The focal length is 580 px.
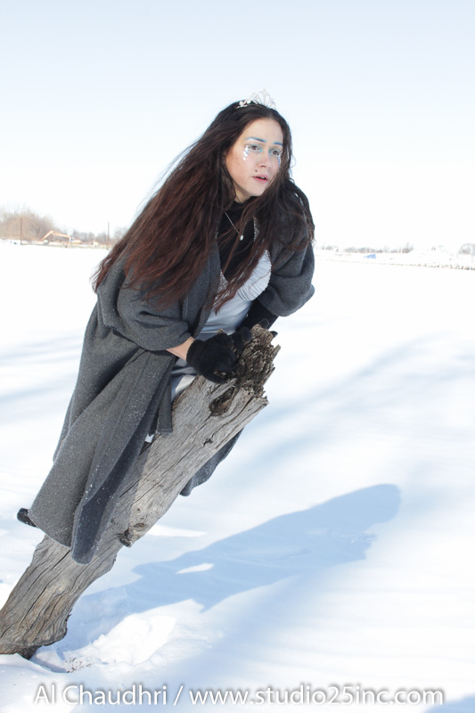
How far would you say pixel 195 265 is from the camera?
5.48 ft

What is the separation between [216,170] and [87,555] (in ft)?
4.18

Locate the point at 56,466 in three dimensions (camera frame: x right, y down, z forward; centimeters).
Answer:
(-58, 35, 184)

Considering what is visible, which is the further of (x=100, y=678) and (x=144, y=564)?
(x=144, y=564)

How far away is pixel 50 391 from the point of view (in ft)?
17.3

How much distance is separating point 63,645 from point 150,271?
1524 mm

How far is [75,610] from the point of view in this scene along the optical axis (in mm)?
2389

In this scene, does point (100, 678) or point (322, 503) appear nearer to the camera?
point (100, 678)

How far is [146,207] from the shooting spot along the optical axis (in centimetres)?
183

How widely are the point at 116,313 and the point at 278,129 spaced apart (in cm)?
79

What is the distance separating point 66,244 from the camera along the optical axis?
220ft

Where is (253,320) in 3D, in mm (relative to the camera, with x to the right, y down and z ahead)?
(56, -127, 2025)

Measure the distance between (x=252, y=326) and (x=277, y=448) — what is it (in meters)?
2.37

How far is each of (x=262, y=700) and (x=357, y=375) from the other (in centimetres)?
492

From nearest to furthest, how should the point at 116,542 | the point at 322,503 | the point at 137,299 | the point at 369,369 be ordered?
the point at 137,299, the point at 116,542, the point at 322,503, the point at 369,369

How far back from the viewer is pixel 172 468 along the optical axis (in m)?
1.90

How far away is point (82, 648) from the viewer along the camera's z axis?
2178 mm

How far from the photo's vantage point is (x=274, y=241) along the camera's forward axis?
1876 millimetres

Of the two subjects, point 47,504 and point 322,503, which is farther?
point 322,503

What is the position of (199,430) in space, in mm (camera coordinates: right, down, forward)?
(-123, 236, 1848)

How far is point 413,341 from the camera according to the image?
8789mm

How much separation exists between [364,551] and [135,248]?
1.97 metres

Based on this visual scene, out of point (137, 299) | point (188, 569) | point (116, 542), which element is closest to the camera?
point (137, 299)
